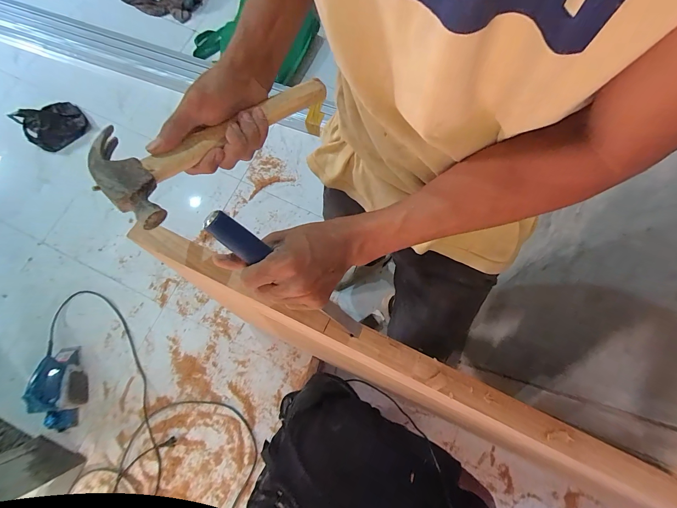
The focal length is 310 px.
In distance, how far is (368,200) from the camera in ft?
1.50

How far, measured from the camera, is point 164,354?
1144mm

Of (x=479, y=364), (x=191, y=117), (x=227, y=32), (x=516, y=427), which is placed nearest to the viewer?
(x=191, y=117)

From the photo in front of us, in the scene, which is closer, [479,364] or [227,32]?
[479,364]

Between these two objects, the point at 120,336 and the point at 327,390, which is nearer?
the point at 327,390

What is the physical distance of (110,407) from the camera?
1098mm

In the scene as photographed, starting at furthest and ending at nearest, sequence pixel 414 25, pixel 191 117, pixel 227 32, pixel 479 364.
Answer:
1. pixel 227 32
2. pixel 479 364
3. pixel 191 117
4. pixel 414 25

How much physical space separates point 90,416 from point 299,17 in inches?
54.40

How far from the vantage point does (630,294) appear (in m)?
0.52

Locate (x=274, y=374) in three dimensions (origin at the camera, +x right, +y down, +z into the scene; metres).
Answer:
(-0.234, 0.443, 1.129)

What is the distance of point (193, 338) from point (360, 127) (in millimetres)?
1066

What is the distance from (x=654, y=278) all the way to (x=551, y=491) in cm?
94.6

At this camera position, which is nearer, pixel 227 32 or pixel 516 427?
pixel 516 427

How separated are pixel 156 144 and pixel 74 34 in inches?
69.11

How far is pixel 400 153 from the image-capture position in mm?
346

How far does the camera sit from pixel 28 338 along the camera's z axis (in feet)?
3.76

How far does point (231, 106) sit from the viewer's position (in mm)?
326

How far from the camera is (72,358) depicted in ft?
3.60

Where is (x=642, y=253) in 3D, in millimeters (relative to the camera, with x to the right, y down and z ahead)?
(524, -1, 532)

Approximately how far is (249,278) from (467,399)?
303mm

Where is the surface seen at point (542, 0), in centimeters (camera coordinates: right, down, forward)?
(11.4, -14.1, 17.2)

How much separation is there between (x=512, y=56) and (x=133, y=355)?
54.97 inches

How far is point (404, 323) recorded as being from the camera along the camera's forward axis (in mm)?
642
